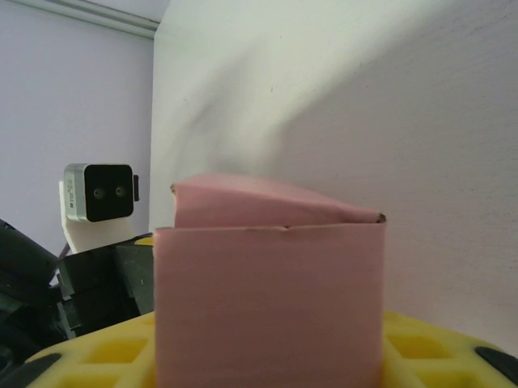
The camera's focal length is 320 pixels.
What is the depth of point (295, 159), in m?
0.199
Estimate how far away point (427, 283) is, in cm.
12.2
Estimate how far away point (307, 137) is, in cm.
18.9
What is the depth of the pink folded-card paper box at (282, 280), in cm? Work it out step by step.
Real span ≈ 4.1 cm
Endpoints: (155, 280), (381, 280)
Span in pixels = 381 − 155 = 226 px
Distance from the camera = focal length × real span ÷ span in pixels = 320 × 4.1 ÷ 226 = 5.8 cm
